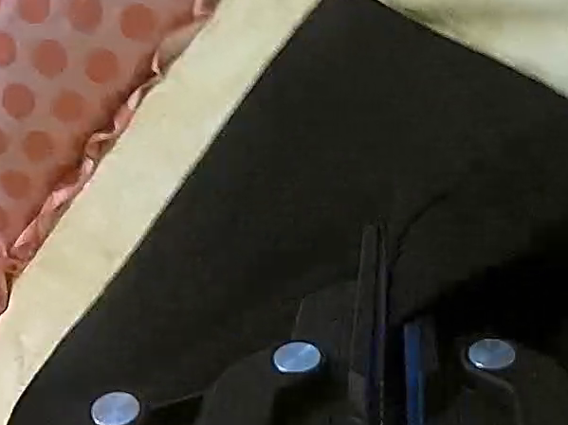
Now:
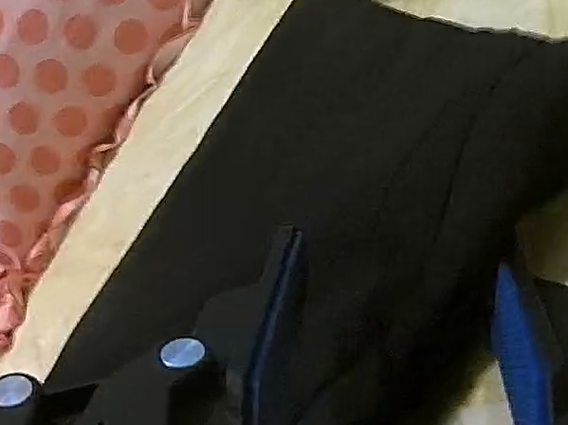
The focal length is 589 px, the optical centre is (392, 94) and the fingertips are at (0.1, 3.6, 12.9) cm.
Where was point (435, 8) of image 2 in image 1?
[498, 45]
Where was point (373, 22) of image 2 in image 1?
[426, 56]
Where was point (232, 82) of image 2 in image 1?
[247, 85]
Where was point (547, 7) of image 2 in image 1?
out of view
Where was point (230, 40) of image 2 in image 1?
[248, 38]
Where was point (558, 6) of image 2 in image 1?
out of view
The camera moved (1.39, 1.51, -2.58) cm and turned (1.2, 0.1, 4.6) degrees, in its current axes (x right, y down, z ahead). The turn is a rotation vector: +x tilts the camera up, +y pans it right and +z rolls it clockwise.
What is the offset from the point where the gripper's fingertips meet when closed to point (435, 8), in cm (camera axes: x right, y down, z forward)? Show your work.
In image 1: (498, 45)
Lens distortion: small
With the camera's turn undone = (498, 45) rotated by (-1.2, -0.1, -4.6) degrees = (493, 49)
Parallax in x = 493 - 435 = 58 px
Pixels from centre = 493 - 392 = 101 px
Depth = (focal length * move right - pixels from centre * move ahead) / parallax = (589 * 1.39 - 101 * (-2.58)) / 58 = (818.71 - (-260.58)) / 58 = 1079.29 / 58 = 18.6 cm
Right of the camera = (x - centre x) * depth / focal length = (435 - 392) * 18.6 / 589 = 1.4 cm
Down from the camera = (y - centre y) * depth / focal length = (8 - 94) * 18.6 / 589 = -2.7 cm
Offset = (right, down, depth) - fingertips = (1.4, -2.7, 18.6) - (0.1, 3.6, 12.9) = (1.3, -6.3, 5.7) cm
Between the fingers? no
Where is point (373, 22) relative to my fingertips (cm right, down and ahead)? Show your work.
In image 1: (426, 56)
Lens distortion: small
With the camera's turn undone = (426, 56) rotated by (-1.2, -0.1, -4.6) degrees = (422, 66)
Parallax in x = 422 - 373 = 49 px
Pixels from centre = 422 - 392 = 30 px
Depth = (focal length * move right - pixels from centre * move ahead) / parallax = (589 * 1.39 - 30 * (-2.58)) / 49 = (818.71 - (-77.4)) / 49 = 896.11 / 49 = 18.3 cm
Right of the camera = (x - centre x) * depth / focal length = (373 - 392) * 18.3 / 589 = -0.6 cm
Down from the camera = (y - centre y) * depth / focal length = (22 - 94) * 18.3 / 589 = -2.2 cm
Offset = (right, down, depth) - fingertips = (-0.6, -2.2, 18.3) - (0.1, 3.6, 12.9) = (-0.7, -5.8, 5.4) cm
Between the fingers? no
